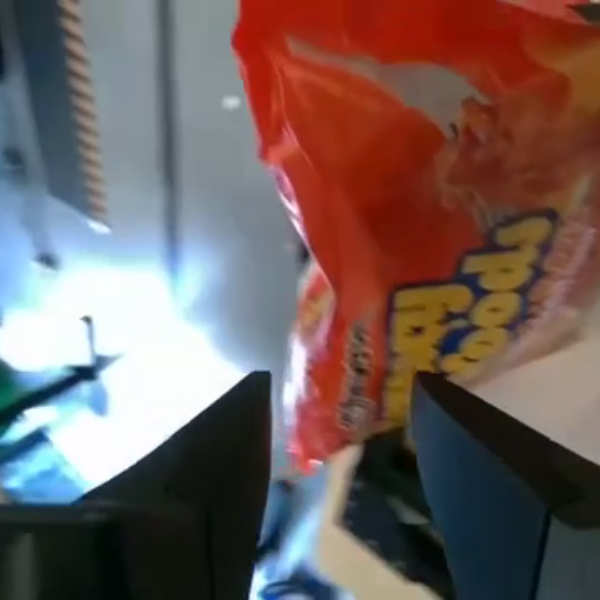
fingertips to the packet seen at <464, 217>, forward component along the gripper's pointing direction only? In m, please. 0.012 m
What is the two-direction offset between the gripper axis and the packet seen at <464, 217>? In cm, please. 2.3 cm right, 3.5 cm up
